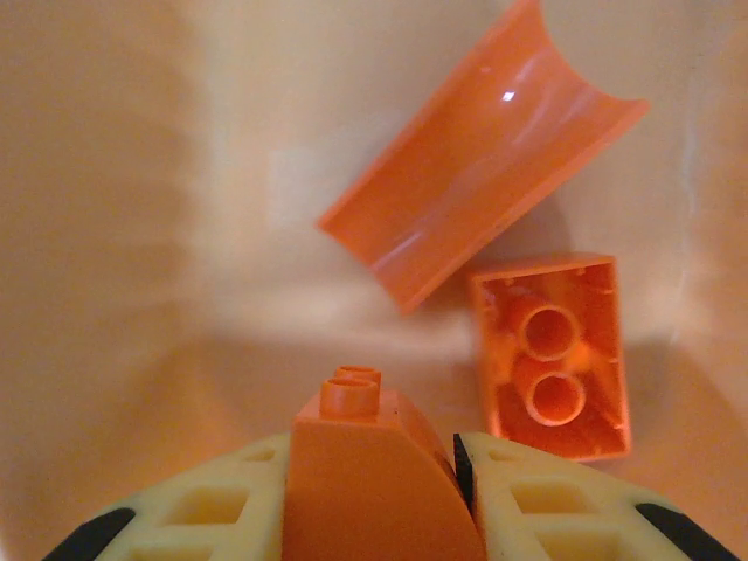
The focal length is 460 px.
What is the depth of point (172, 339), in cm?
12.1
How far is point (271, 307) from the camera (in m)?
0.133
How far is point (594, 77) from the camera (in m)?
0.119
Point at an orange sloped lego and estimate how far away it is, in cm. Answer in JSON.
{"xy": [552, 361], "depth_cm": 11.0}
